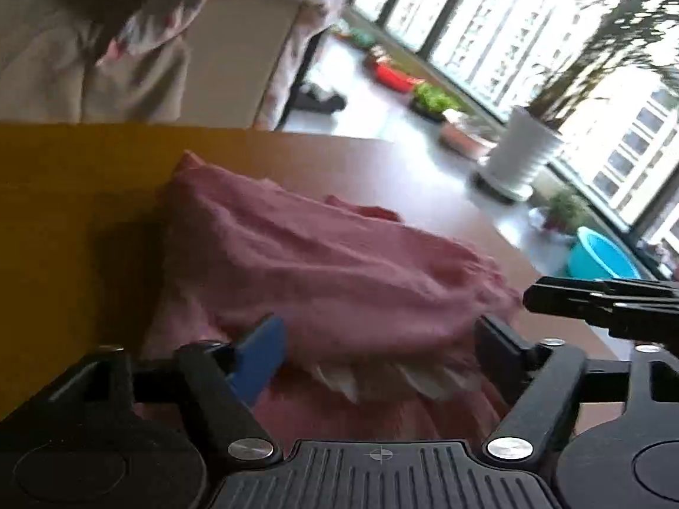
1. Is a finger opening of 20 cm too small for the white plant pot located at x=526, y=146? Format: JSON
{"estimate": true}
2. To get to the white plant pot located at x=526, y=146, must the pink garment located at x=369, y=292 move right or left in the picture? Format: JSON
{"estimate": "right"}
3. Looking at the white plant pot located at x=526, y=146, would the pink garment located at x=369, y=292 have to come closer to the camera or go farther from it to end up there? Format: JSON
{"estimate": "farther"}
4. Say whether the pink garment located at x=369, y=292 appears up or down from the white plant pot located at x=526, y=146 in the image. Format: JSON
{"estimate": "down"}
